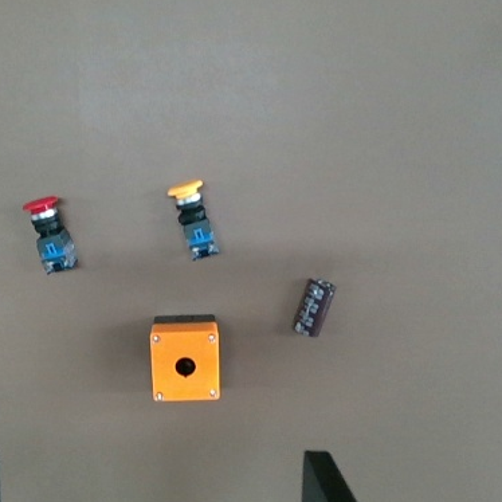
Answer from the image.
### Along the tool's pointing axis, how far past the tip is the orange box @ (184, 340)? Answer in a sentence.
It's 38 cm.

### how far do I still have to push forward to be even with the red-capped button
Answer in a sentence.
It's 39 cm.

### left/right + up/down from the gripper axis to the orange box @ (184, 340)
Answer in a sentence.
The sideways and vertical offset from the gripper's axis to the orange box @ (184, 340) is 1 cm to the right and 5 cm down.

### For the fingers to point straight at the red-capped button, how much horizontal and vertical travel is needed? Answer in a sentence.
You'd go 14 cm to the left and 9 cm up.

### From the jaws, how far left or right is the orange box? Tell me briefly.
Something like 1 cm to the right.

